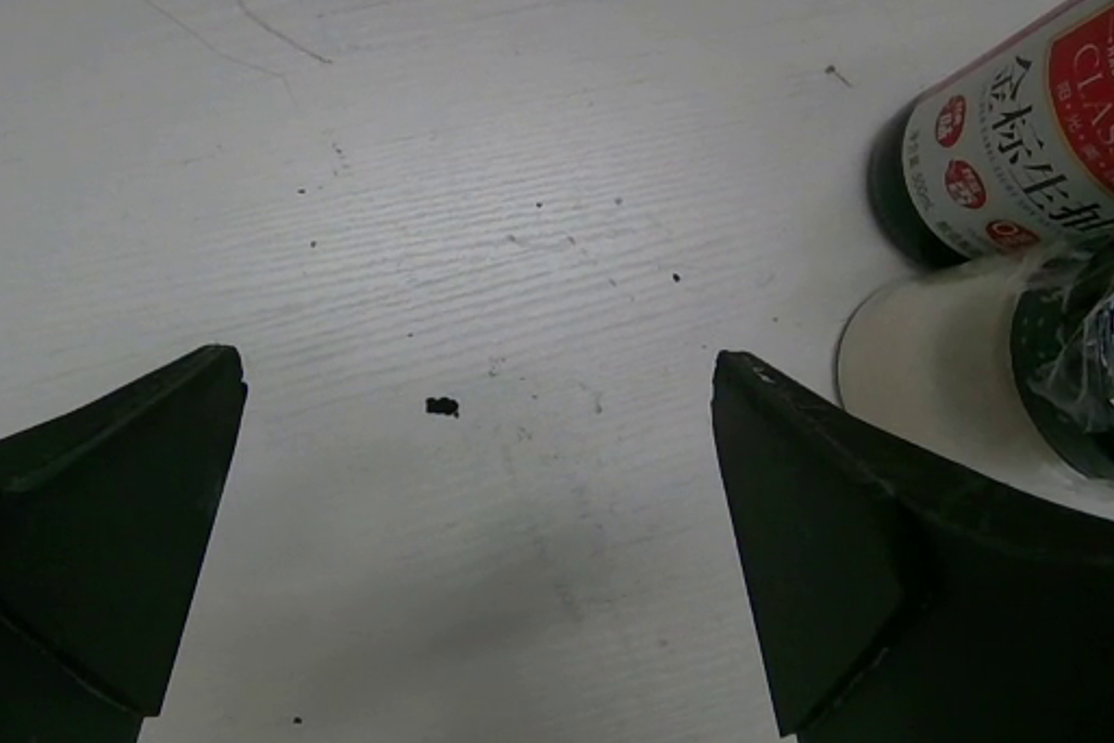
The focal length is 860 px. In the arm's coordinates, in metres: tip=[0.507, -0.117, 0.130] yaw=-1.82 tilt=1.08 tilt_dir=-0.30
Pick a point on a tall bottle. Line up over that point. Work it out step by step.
Tall bottle: pixel (1073, 103)
Where the gripper would land: (452, 399)
Gap right in the picture ≈ 0.136 m
Gap up in the picture ≈ 0.062 m
Picture right, in the arm's axes = (cos(yaw), sin(yaw)) = (cos(-1.82), sin(-1.82)) = (-0.247, -0.969)
Picture up, in the arm's axes = (-sin(yaw), cos(yaw)) = (0.969, -0.247)
Move = gap right * picture right + gap up * picture up = 0.136 * (-0.247, -0.969) + 0.062 * (0.969, -0.247) = (0.026, -0.147) m
Target = tip + move = (0.507, -0.117) + (0.026, -0.147) = (0.533, -0.264) m
Distance to move = sqrt(0.026^2 + (-0.147)^2) = 0.149 m
Lined up already (within 0.02 m)? 0.149 >= 0.02, so no
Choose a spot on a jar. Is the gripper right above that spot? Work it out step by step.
Jar: pixel (1106, 363)
Where the gripper would land: (452, 399)
Gap right in the picture ≈ 0.126 m
Gap up in the picture ≈ 0.002 m
Picture right, in the arm's axes = (cos(yaw), sin(yaw)) = (cos(-1.82), sin(-1.82)) = (-0.247, -0.969)
Picture up, in the arm's axes = (-sin(yaw), cos(yaw)) = (0.969, -0.247)
Move = gap right * picture right + gap up * picture up = 0.126 * (-0.247, -0.969) + 0.002 * (0.969, -0.247) = (-0.029, -0.123) m
Target = tip + move = (0.507, -0.117) + (-0.029, -0.123) = (0.478, -0.240) m
Distance to move = sqrt((-0.029)^2 + (-0.123)^2) = 0.126 m
Lined up (within 0.02 m)? 0.126 >= 0.02, so no
